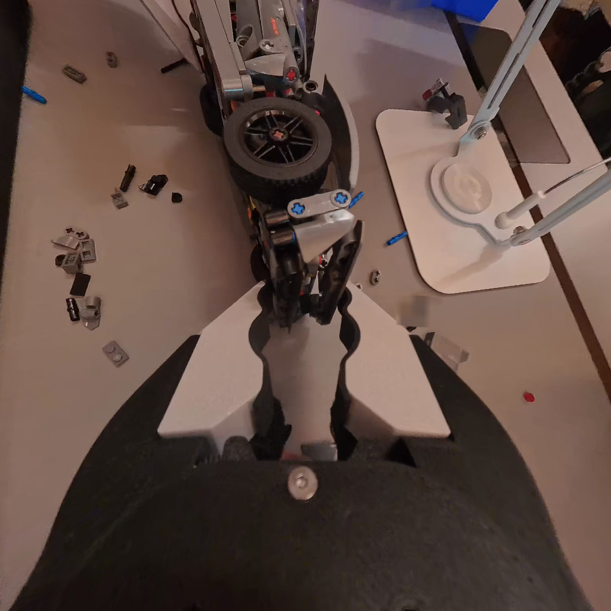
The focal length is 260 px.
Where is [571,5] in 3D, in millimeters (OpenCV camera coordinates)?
(1609, -1819, 1553)

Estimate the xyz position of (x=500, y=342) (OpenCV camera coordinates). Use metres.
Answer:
(0.189, 0.036, 0.249)

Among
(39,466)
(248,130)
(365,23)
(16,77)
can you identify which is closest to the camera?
(248,130)

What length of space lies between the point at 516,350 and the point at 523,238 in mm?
110

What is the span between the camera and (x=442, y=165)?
285mm

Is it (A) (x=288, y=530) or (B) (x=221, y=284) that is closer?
(A) (x=288, y=530)

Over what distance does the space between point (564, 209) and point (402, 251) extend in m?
0.122

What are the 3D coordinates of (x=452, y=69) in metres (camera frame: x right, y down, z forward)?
(0.203, -0.324, 0.352)

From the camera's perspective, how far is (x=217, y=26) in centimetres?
10.7

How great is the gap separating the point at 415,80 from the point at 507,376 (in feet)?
1.214

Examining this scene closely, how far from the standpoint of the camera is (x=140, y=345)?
0.183m

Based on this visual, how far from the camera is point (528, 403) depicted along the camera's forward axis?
23.7 centimetres

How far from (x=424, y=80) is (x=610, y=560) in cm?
52.7

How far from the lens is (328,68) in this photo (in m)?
0.301

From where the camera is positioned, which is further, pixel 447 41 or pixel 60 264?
pixel 447 41

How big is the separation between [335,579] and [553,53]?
2501 millimetres

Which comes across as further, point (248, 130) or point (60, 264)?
point (60, 264)

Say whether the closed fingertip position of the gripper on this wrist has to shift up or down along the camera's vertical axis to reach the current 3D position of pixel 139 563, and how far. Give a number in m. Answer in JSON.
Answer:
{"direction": "down", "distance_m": 0.055}

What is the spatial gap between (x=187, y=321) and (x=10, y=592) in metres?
0.167

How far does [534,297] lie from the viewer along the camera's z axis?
27.3 centimetres

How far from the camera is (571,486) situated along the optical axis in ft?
0.732

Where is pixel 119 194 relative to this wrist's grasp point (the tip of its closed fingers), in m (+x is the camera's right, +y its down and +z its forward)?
(-0.150, -0.074, 0.053)

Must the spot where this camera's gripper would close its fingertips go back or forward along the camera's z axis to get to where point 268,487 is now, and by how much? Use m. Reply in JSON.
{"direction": "back", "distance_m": 0.104}

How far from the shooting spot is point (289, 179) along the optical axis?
0.301 feet

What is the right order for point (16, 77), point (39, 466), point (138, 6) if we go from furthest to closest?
point (138, 6)
point (16, 77)
point (39, 466)

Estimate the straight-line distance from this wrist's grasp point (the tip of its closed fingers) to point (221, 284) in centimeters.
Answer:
8.8

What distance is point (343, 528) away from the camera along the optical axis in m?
0.044
